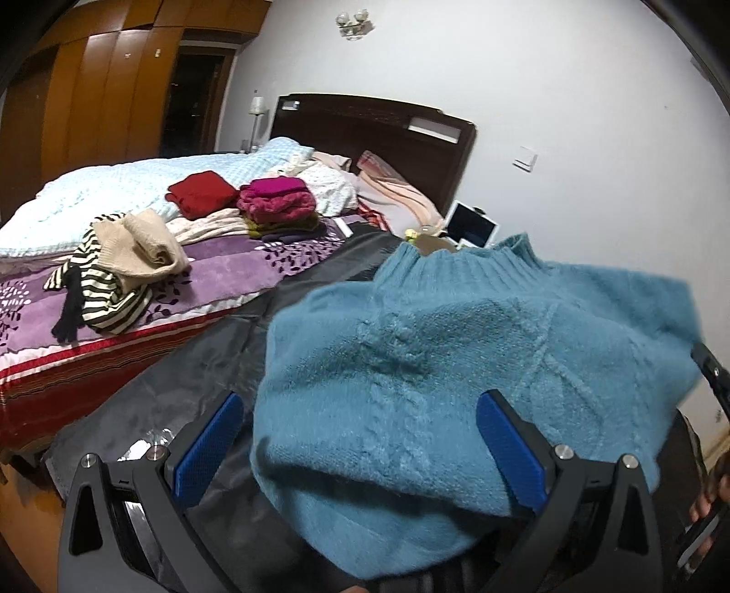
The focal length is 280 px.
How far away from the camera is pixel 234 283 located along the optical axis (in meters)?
0.748

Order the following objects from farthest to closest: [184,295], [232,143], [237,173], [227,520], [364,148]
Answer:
[232,143]
[364,148]
[237,173]
[184,295]
[227,520]

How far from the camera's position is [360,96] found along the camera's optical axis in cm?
132.2

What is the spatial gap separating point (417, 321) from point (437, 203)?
49.18 inches

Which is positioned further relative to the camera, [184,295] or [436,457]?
[184,295]

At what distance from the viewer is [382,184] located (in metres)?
1.239

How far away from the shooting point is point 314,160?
4.394 ft

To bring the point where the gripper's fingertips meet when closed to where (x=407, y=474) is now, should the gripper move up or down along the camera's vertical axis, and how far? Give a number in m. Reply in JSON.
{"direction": "down", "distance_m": 0.026}

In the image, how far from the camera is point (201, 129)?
2.886m

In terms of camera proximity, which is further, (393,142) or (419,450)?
(393,142)

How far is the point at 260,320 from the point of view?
0.979 feet

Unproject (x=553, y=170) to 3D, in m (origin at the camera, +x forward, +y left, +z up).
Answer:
(0.813, -0.780, 0.568)

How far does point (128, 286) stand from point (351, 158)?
138.7cm

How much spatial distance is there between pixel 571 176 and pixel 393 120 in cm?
94.3

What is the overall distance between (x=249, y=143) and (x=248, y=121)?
46.5cm

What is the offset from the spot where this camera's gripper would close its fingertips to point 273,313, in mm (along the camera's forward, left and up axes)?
(183, 99, 33)

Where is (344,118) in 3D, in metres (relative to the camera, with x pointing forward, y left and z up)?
(1.447, 0.088, 1.211)

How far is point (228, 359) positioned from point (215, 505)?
0.453 ft

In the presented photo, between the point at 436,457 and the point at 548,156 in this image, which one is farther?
the point at 548,156

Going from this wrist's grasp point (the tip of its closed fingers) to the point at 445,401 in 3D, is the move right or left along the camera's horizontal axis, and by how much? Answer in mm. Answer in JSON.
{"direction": "right", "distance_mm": 37}

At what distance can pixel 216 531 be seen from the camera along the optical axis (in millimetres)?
127

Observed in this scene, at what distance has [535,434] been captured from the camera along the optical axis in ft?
0.236

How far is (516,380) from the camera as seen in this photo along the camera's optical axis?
0.348ft

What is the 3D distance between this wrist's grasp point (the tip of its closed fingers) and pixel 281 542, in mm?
132

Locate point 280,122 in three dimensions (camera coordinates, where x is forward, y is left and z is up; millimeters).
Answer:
(1909, 660, 1605)

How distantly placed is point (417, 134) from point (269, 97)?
1862 mm

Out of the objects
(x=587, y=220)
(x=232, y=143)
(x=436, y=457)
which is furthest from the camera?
(x=232, y=143)
